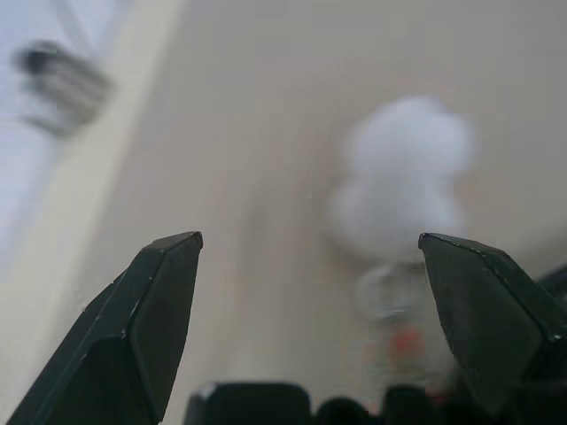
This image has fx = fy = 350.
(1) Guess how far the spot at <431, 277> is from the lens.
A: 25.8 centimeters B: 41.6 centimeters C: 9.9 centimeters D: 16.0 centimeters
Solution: C: 9.9 centimeters
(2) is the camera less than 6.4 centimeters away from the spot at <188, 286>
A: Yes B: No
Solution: B: No
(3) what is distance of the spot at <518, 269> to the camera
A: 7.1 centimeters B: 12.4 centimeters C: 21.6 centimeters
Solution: A: 7.1 centimeters
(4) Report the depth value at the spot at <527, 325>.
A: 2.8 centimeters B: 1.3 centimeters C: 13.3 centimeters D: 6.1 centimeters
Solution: D: 6.1 centimeters
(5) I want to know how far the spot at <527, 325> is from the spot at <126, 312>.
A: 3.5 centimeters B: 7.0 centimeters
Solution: B: 7.0 centimeters
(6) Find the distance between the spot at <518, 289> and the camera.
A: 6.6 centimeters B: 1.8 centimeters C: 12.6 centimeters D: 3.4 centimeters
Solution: A: 6.6 centimeters
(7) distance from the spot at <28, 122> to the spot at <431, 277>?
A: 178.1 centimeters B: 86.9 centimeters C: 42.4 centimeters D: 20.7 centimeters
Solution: C: 42.4 centimeters
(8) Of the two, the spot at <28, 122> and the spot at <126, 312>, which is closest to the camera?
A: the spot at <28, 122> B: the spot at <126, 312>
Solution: B: the spot at <126, 312>
